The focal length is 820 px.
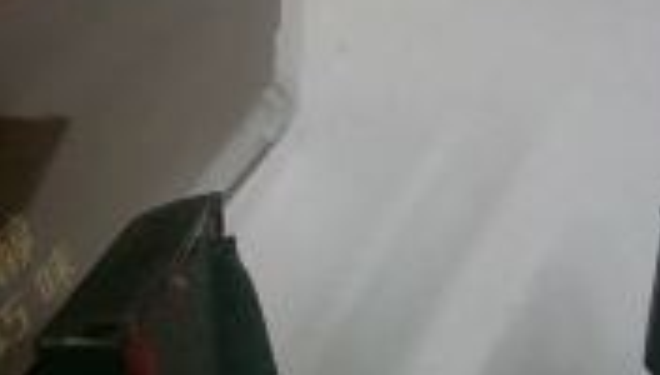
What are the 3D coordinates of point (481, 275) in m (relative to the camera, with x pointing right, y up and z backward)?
(0.025, -0.015, -0.134)

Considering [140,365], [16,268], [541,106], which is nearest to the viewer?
[140,365]

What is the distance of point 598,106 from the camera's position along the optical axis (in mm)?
160

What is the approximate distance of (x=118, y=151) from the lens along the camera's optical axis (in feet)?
0.350

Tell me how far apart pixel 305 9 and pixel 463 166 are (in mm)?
51

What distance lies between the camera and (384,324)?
0.418 feet

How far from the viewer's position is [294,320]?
0.127 metres

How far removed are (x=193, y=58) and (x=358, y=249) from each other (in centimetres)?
4.2

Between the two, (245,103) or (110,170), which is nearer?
(110,170)

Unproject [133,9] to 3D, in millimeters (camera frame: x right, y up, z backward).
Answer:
(-23, 21, -99)

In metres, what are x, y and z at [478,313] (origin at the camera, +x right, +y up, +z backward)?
(0.024, -0.020, -0.129)

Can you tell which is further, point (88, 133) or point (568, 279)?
point (568, 279)

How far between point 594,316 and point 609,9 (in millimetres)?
80

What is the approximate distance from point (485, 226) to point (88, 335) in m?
0.089

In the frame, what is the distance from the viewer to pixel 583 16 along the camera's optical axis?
0.582ft

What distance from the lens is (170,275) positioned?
0.075 meters

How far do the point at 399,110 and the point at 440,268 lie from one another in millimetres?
36

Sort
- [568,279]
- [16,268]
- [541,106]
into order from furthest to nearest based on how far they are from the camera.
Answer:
1. [541,106]
2. [568,279]
3. [16,268]

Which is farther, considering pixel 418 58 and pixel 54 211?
pixel 418 58

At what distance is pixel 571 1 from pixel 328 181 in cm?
7.6

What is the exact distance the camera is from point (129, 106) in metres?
0.106

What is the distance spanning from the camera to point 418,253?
0.136m

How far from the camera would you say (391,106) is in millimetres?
157
